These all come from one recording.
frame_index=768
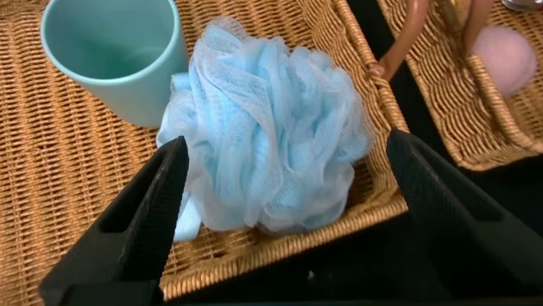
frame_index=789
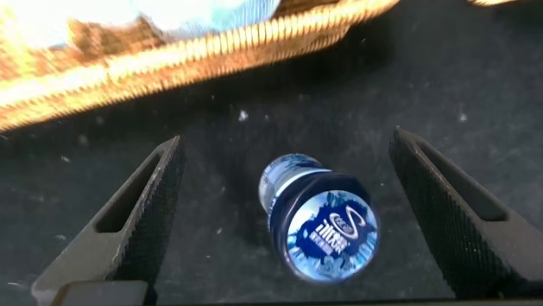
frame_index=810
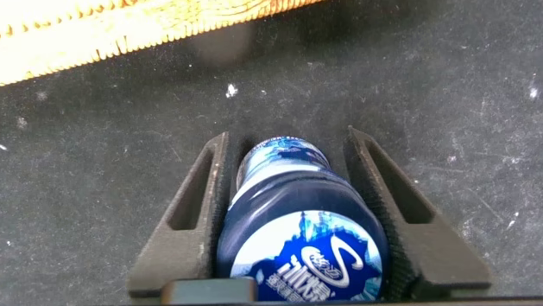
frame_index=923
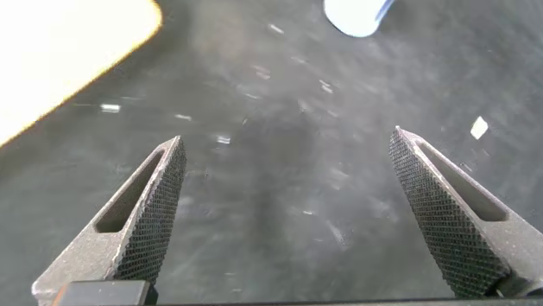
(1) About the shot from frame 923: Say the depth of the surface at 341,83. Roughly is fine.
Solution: 25 cm
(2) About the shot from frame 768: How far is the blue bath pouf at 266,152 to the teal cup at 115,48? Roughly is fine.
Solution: 16 cm
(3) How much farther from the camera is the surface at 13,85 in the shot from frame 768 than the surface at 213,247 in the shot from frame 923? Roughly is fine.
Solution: 5 cm
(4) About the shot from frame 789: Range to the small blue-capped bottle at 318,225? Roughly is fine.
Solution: 12 cm
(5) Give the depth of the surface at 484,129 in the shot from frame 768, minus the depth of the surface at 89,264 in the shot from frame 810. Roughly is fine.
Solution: 8 cm
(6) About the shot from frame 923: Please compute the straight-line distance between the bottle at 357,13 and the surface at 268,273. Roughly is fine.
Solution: 23 cm
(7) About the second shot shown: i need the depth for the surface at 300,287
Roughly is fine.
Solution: 20 cm
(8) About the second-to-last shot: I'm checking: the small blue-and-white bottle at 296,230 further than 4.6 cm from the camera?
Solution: Yes
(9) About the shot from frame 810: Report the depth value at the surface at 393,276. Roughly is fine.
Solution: 7 cm
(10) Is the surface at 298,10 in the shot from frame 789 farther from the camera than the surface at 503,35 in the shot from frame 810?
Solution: Yes
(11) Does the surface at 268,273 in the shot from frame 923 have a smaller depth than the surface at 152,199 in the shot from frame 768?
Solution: No
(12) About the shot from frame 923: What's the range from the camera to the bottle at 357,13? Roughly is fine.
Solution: 25 cm
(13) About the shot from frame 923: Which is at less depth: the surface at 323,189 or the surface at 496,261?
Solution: The surface at 496,261
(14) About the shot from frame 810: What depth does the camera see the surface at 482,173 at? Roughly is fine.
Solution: 16 cm
